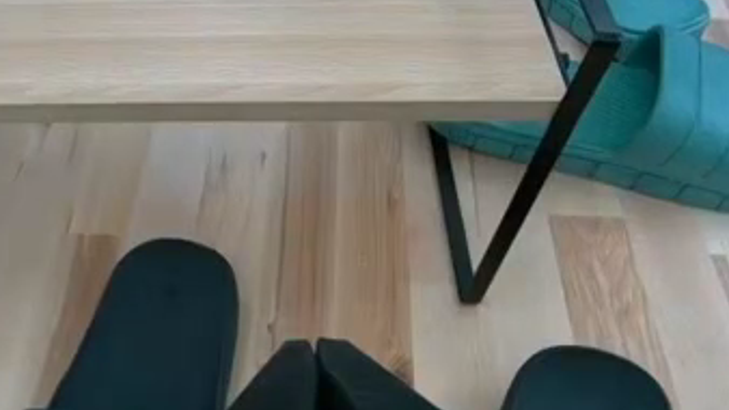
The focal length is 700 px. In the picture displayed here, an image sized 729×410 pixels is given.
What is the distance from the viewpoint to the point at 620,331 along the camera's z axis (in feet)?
1.343

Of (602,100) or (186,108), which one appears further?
(602,100)

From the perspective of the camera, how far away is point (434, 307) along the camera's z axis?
0.409m

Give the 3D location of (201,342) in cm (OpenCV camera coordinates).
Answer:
(-8.6, 7.2, 35.7)

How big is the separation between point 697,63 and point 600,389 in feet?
0.723

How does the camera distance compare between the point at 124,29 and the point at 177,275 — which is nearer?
the point at 124,29

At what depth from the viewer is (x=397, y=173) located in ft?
1.562

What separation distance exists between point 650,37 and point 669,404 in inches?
9.61

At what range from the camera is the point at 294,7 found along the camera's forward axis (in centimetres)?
33.6

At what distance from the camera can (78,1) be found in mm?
331

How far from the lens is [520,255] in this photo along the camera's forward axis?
0.439 m

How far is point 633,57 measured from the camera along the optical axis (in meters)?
0.512

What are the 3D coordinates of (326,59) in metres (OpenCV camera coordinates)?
(-0.018, -0.064, 0.314)

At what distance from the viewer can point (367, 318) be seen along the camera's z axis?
0.400m

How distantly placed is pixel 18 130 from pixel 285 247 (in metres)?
0.220

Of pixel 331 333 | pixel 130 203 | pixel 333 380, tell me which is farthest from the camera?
pixel 130 203

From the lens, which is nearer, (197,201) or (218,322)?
(218,322)

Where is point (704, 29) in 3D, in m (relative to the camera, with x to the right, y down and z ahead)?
(0.239, -0.124, 0.549)

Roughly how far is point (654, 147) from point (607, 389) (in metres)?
0.158

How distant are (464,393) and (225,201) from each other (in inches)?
7.47

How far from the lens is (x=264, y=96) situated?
0.297m

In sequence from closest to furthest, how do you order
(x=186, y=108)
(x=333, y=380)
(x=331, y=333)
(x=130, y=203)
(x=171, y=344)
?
(x=333, y=380) < (x=186, y=108) < (x=171, y=344) < (x=331, y=333) < (x=130, y=203)

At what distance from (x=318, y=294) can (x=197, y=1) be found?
0.175m
